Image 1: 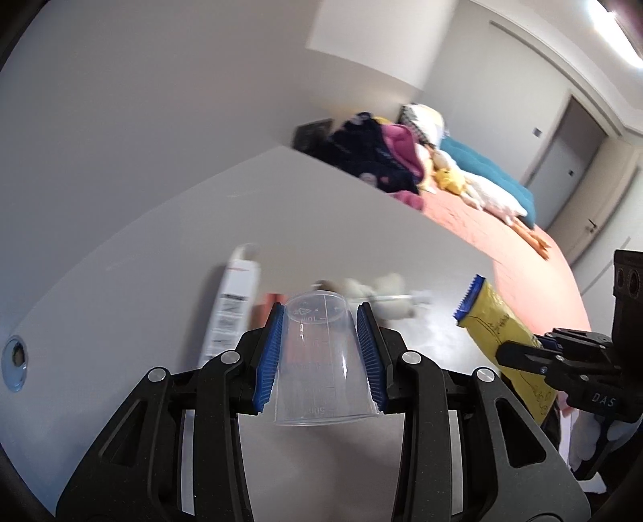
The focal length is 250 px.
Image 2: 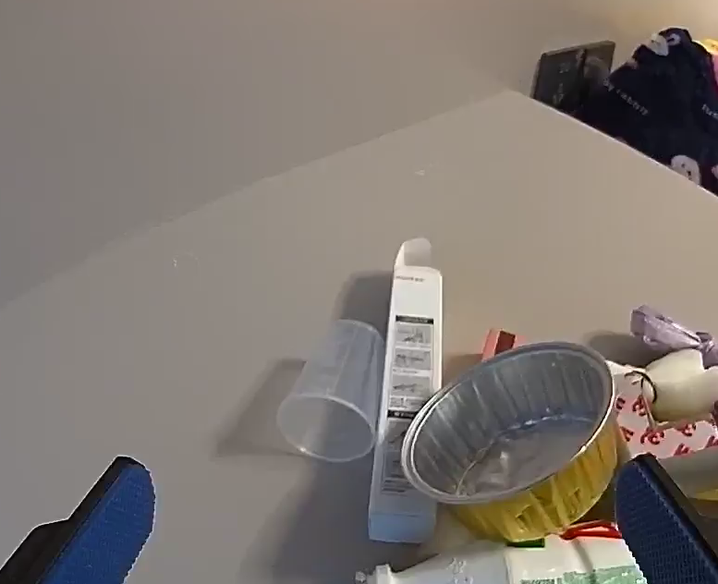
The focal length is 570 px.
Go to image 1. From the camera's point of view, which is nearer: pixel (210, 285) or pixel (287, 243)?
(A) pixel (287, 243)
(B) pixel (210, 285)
B
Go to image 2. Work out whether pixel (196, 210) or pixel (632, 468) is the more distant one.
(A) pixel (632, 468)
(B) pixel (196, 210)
B
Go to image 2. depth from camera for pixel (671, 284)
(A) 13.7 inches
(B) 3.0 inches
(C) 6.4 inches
A
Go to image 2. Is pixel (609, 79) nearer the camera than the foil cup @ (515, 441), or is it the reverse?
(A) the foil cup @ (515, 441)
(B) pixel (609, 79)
A
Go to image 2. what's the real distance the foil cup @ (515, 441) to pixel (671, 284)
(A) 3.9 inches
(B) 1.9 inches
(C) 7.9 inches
C
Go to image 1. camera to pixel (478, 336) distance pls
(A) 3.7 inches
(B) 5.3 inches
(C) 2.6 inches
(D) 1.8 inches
B
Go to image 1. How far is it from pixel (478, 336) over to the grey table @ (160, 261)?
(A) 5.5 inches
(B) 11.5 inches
B
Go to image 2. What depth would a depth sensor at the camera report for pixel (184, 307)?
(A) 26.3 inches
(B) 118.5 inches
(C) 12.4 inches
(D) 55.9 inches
C
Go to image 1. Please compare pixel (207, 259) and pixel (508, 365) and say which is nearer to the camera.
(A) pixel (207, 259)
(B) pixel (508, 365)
B
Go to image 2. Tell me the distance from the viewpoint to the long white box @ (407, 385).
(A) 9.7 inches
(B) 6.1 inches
A
